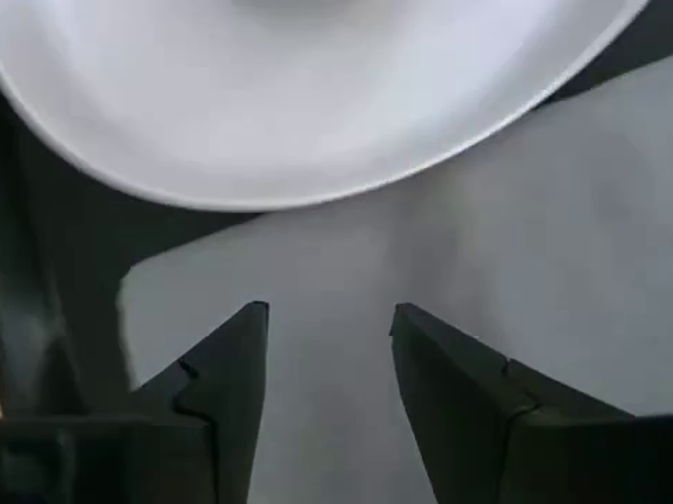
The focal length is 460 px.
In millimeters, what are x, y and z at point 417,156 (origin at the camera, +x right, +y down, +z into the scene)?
(24, -29, 141)

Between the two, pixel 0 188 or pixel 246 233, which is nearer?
pixel 246 233

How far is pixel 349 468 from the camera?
0.140 metres

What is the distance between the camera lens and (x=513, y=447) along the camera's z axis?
6.3cm

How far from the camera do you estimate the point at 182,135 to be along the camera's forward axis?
169mm

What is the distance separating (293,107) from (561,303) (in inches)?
4.16

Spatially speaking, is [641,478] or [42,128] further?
[42,128]

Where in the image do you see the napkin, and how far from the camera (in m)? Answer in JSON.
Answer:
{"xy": [551, 224], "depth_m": 0.136}

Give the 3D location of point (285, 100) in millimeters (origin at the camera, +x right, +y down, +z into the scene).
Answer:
(-19, -54, 162)

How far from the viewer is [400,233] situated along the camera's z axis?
0.143 m

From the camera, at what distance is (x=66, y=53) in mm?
180

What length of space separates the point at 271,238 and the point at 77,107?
9.9 centimetres

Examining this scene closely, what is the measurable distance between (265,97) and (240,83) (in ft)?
0.040

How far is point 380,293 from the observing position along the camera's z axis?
0.143 metres

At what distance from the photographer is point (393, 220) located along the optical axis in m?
0.144

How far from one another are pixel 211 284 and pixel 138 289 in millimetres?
33

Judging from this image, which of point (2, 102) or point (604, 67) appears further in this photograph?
point (2, 102)

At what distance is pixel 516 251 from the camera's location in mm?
137
